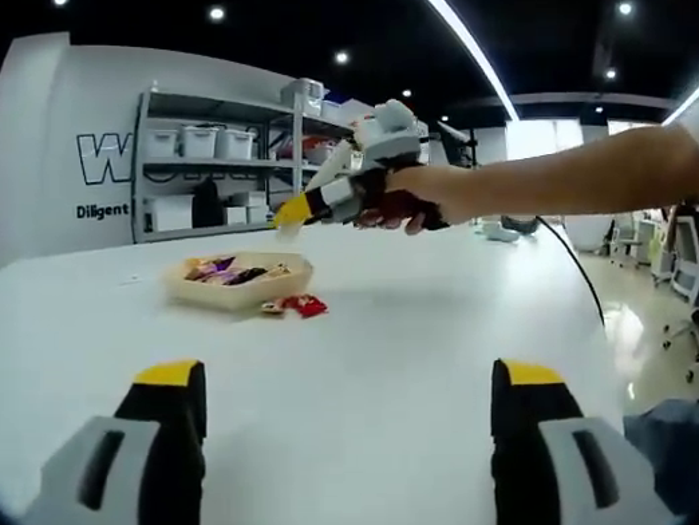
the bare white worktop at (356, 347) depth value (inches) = 8.7
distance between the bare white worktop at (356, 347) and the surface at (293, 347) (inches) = 2.0
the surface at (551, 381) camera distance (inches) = 3.1
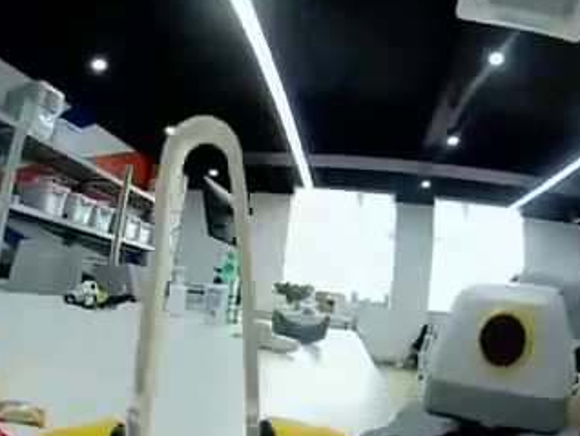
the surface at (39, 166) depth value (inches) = 114.9
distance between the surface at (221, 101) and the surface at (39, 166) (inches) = 81.2
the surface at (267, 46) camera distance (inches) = 99.7
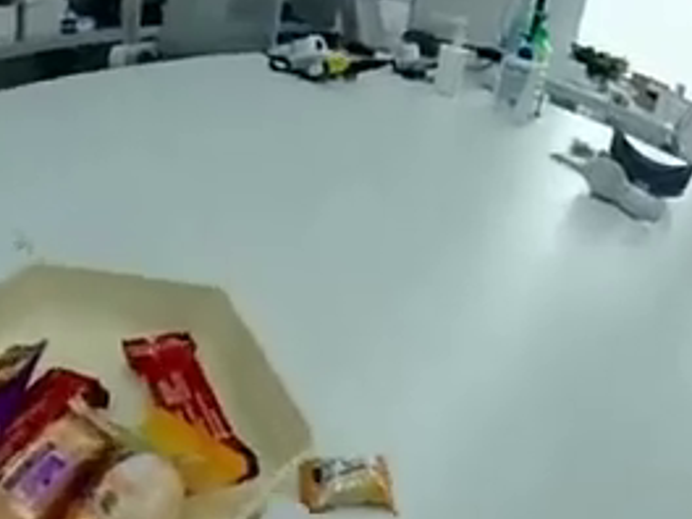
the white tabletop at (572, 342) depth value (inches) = 14.5
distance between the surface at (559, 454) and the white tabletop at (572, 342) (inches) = 4.9
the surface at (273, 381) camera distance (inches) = 9.0
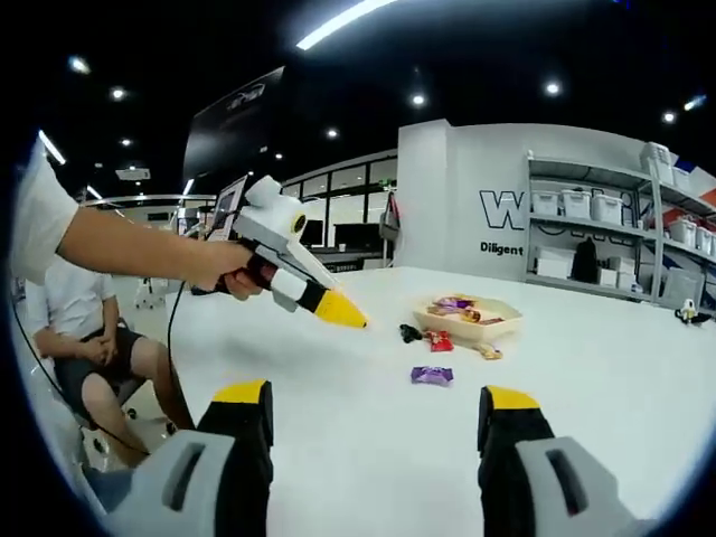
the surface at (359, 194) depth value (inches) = 156.4
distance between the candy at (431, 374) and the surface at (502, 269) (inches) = 103.2
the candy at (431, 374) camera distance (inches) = 8.6
